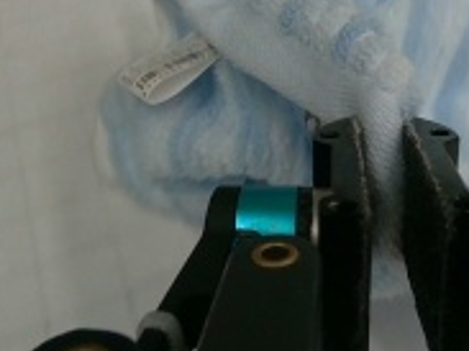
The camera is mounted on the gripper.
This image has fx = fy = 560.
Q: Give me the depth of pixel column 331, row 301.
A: 8.1 centimeters
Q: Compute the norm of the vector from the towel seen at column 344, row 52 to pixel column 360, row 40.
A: 0.5 centimeters
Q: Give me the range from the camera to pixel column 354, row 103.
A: 13.3 centimeters
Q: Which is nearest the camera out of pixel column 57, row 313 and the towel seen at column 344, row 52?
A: The towel seen at column 344, row 52
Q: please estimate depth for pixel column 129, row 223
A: 18.9 centimeters
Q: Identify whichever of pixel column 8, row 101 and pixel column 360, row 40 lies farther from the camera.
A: Pixel column 8, row 101
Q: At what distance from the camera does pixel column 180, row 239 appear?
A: 18.4 centimeters
